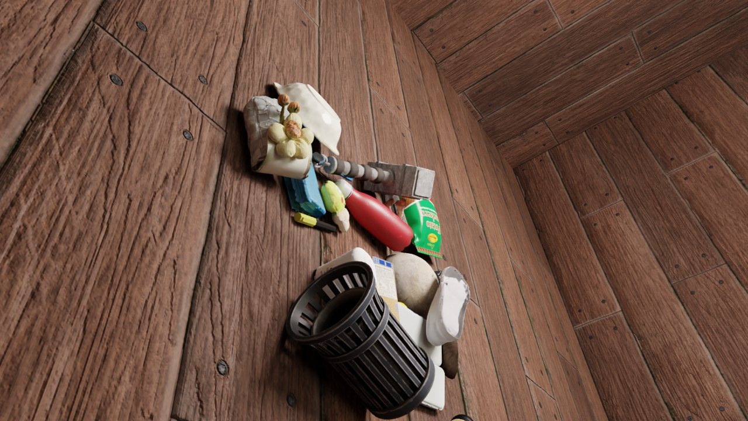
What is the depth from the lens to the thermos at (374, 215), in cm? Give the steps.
Edges: (335, 182), (409, 245)
True size parallel to the image plane ≈ 22.7 cm
Size in the image = √((409 − 335)² + (245 − 182)²) = 97 px
Focal length ≈ 540 px
Depth = focal length × true size ÷ size in the image = 540 × 22.7 ÷ 97 = 126.4 cm
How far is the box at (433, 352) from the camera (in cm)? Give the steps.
Edges: (404, 304), (433, 409)
True size parallel to the image plane ≈ 22.8 cm
Size in the image = √((433 − 404)² + (409 − 304)²) = 109 px
Depth = focal length × true size ÷ size in the image = 540 × 22.8 ÷ 109 = 113.0 cm
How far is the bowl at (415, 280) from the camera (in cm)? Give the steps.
Edges: (405, 252), (425, 316)
True size parallel to the image plane ≈ 16.1 cm
Size in the image = √((425 − 405)² + (316 − 252)²) = 67 px
Depth = focal length × true size ÷ size in the image = 540 × 16.1 ÷ 67 = 129.8 cm
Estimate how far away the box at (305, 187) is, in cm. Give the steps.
Edges: (311, 163), (325, 213)
True size parallel to the image plane ≈ 10.9 cm
Size in the image = √((325 − 311)² + (213 − 163)²) = 52 px
Depth = focal length × true size ÷ size in the image = 540 × 10.9 ÷ 52 = 113.2 cm
